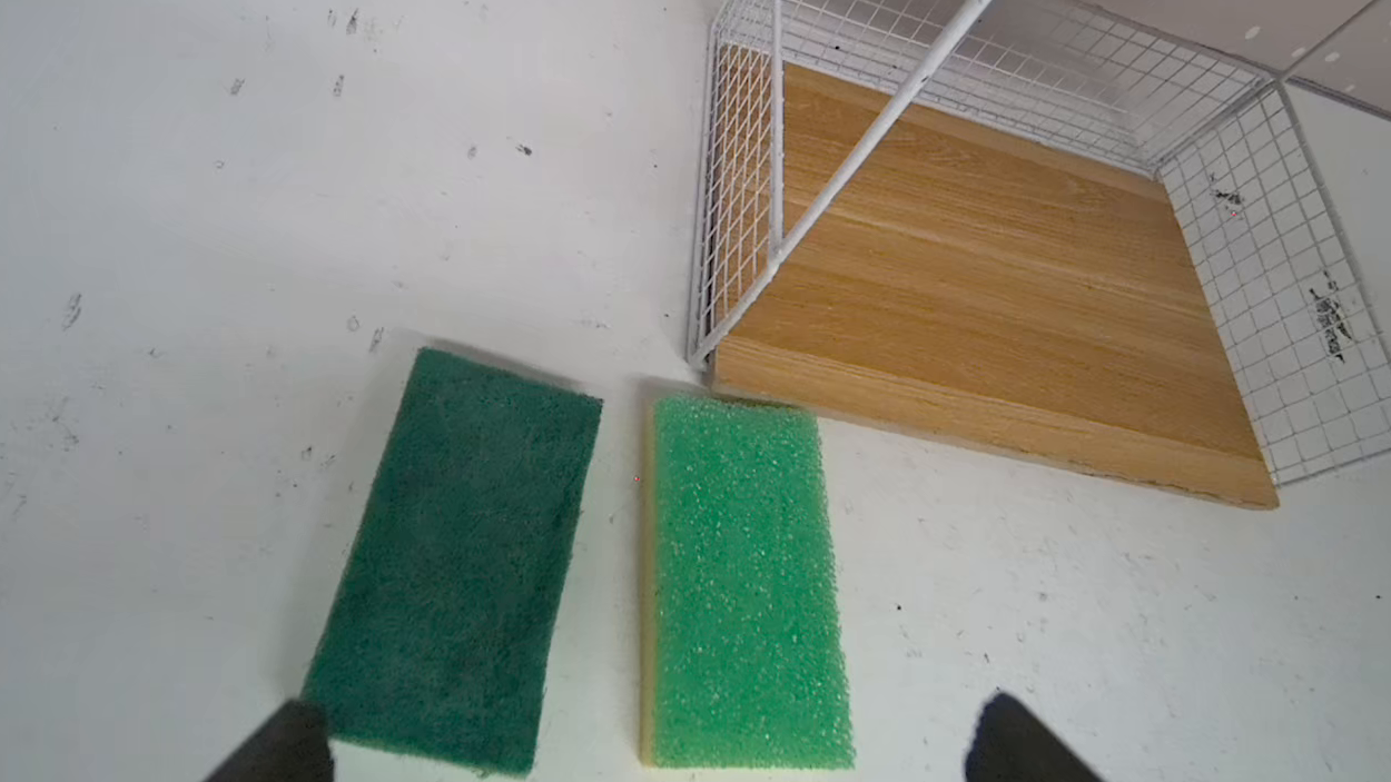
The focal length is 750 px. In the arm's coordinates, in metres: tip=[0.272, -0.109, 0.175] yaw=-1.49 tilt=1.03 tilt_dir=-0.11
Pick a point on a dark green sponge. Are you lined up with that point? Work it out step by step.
Dark green sponge: at (455, 563)
Going straight down, the gripper lands at: (486, 759)
Gap right in the picture ≈ -0.014 m
Gap up in the picture ≈ 0.050 m
Picture right, in the arm's axes = (cos(yaw), sin(yaw)) = (cos(-1.49), sin(-1.49)) = (0.081, -0.997)
Picture up, in the arm's axes = (-sin(yaw), cos(yaw)) = (0.997, 0.081)
Move = gap right × picture right + gap up × picture up = -0.014 × (0.081, -0.997) + 0.050 × (0.997, 0.081) = (0.049, 0.018) m
Goal = tip + move = (0.272, -0.109) + (0.049, 0.018) = (0.321, -0.091) m
Length of the move = √(0.049² + 0.018²) = 0.052 m
Lined up (within 0.02 m)? 0.052 ≥ 0.02, so no
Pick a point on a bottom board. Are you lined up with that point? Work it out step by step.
Bottom board: at (967, 298)
Going straight down, the gripper lands at: (486, 759)
Gap right in the picture ≈ 0.214 m
Gap up in the picture ≈ 0.179 m
Picture right, in the arm's axes = (cos(yaw), sin(yaw)) = (cos(-1.49), sin(-1.49)) = (0.081, -0.997)
Picture up, in the arm's axes = (-sin(yaw), cos(yaw)) = (0.997, 0.081)
Move = gap right × picture right + gap up × picture up = 0.214 × (0.081, -0.997) + 0.179 × (0.997, 0.081) = (0.196, -0.199) m
Goal = tip + move = (0.272, -0.109) + (0.196, -0.199) = (0.468, -0.308) m
Length of the move = √(0.196² + (-0.199)²) = 0.279 m
Lined up (within 0.02 m)? 0.279 ≥ 0.02, so no
